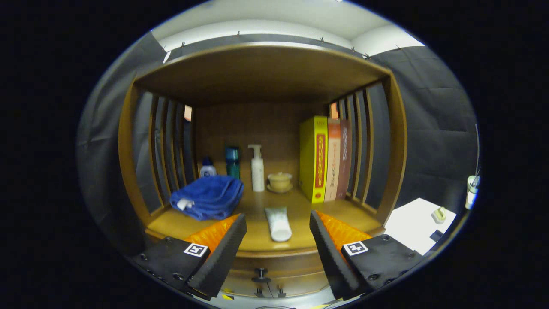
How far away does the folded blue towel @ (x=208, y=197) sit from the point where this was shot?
About 0.312 metres.
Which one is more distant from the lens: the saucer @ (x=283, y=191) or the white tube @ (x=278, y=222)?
The saucer.
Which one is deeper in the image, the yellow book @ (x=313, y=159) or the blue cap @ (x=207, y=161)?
The blue cap.
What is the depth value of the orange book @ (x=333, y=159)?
About 0.387 metres.
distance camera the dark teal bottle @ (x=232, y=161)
About 0.489 metres.
